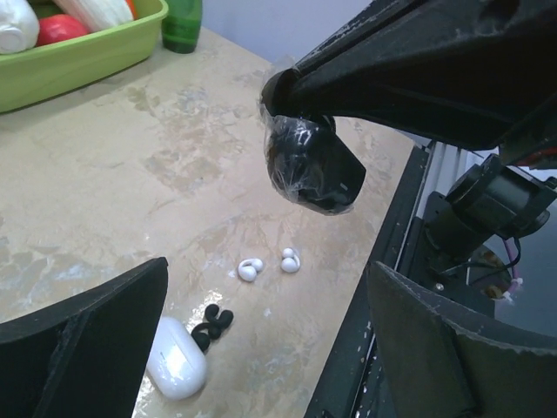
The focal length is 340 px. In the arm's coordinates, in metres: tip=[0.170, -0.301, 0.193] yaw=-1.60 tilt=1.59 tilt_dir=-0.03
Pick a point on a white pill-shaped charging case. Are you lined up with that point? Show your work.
White pill-shaped charging case: at (177, 363)
Spot straight below the gripper: (265, 267)
Offset right in the image ≈ -0.035 m
Offset up in the image ≈ 0.009 m (measured parallel to the ground, though from here the point appears below the landing spot)
Image right, in the arm's axes = (cos(yaw), sin(yaw)) = (cos(-1.60), sin(-1.60)) = (-0.029, -1.000)
Image up, in the arm's axes = (-sin(yaw), cos(yaw)) = (1.000, -0.029)
Move = offset right × image right + offset up × image up = -0.035 × (-0.029, -1.000) + 0.009 × (1.000, -0.029) = (0.010, 0.035) m
Goal = tip + move = (0.170, -0.301) + (0.010, 0.035) = (0.180, -0.266) m
Distance to move = √(0.010² + 0.035²) = 0.036 m
Lined up (within 0.02 m)? 0.036 ≥ 0.02, so no
